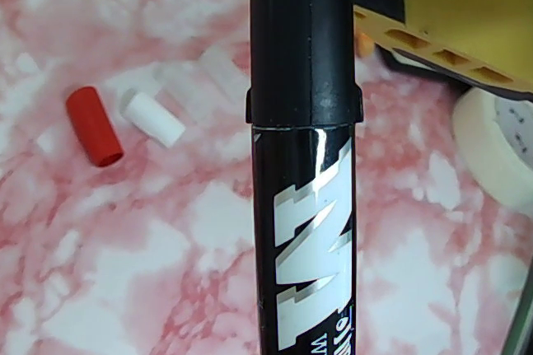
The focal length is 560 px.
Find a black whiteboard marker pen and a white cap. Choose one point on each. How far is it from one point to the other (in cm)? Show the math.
Black whiteboard marker pen: pixel (306, 231), depth ≈ 7.4 cm
White cap: pixel (152, 115), depth ≈ 27.5 cm
Difference across the image ≈ 8.0 cm
Depth difference = 27.5 - 7.4 = 20.1 cm
Distance = √(difference across the image² + depth difference²) = √(8.0² + 20.1²) = 21.6 cm
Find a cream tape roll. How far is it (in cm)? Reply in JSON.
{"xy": [514, 143], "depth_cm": 46.9}
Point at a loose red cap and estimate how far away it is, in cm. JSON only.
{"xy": [92, 126], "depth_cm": 25.1}
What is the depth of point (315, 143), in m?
0.074
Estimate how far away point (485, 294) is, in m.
0.373
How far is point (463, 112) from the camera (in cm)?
45.5
